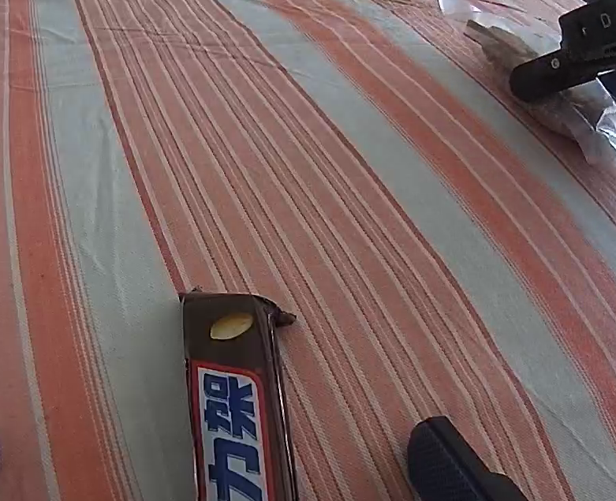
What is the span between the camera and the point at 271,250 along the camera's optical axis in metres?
0.146

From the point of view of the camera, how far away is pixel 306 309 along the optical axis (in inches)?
5.29

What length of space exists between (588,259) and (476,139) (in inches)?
2.85

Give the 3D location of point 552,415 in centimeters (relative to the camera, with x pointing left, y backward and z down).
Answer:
(-7.5, -12.6, 4.6)

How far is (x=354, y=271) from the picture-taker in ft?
0.480

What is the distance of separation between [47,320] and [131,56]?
0.483 ft

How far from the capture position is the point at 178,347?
0.119 m

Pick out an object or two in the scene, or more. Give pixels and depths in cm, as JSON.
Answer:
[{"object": "brown chocolate bar wrapper", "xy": [248, 497], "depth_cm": 8.3}]

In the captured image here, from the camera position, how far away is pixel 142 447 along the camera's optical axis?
101 mm

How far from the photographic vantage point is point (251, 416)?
0.093 meters

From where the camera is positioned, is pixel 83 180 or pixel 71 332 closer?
pixel 71 332

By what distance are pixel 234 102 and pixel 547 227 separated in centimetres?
13.7

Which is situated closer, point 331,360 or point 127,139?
point 331,360

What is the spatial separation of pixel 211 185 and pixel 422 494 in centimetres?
11.4

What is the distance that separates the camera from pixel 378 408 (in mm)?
119

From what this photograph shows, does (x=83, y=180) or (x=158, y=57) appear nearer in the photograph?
(x=83, y=180)

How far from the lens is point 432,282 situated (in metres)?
0.149

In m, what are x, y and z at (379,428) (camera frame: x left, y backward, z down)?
(-0.019, -0.116, 0.044)
